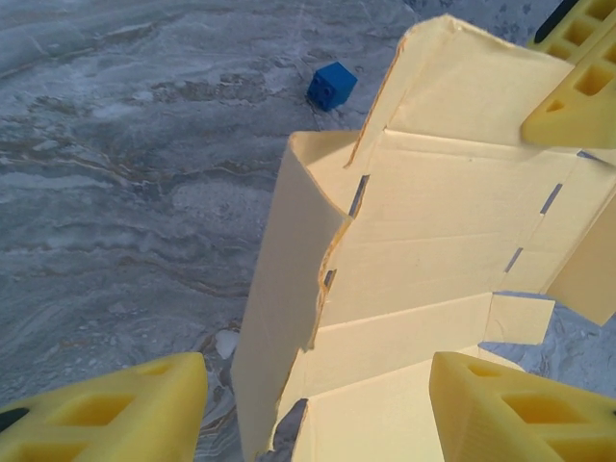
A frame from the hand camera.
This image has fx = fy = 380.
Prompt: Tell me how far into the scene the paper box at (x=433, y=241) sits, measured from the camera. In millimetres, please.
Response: Approx. 185 mm

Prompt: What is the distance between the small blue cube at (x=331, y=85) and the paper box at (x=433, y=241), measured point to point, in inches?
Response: Approx. 10.3 in

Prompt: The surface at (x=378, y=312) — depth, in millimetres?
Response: Approx. 199 mm

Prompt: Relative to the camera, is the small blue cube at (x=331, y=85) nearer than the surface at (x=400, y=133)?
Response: No

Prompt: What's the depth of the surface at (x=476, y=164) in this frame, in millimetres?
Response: Approx. 167 mm

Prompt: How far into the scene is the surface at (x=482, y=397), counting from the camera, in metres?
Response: Approx. 0.067 m

